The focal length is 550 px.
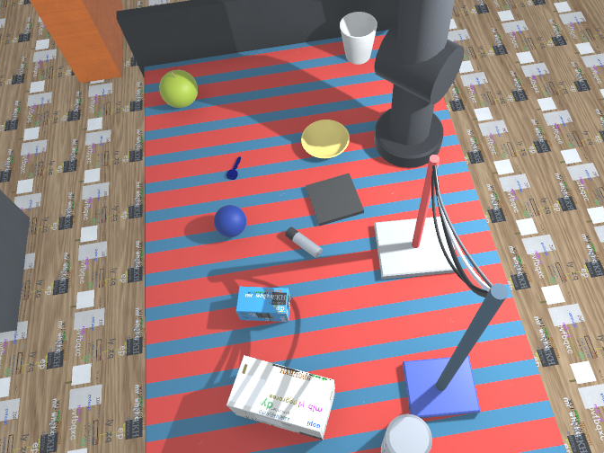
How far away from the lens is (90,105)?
2.261 meters

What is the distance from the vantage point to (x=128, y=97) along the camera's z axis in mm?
2266

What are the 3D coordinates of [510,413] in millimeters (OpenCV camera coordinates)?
(289, 258, 753)

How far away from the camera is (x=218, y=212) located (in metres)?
0.890

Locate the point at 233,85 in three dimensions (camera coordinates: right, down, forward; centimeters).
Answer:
(-13.4, -27.5, 108.3)

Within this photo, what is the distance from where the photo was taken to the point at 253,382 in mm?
730

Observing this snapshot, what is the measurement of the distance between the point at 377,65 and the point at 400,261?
30.0 centimetres

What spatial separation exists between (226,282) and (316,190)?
21.7 cm

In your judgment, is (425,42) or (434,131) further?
(434,131)

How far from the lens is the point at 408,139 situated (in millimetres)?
926

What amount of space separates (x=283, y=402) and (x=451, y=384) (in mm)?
238

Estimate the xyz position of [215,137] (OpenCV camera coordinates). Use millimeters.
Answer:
(-160, -163, 1025)

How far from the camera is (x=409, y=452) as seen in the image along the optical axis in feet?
2.024

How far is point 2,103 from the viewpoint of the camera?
2.302 m

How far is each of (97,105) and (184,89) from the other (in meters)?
1.402

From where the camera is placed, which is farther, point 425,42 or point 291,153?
point 291,153

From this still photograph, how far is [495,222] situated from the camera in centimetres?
186.0

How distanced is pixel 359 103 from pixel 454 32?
149.0 cm

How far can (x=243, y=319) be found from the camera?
84.7 centimetres

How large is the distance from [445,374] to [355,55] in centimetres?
64.0
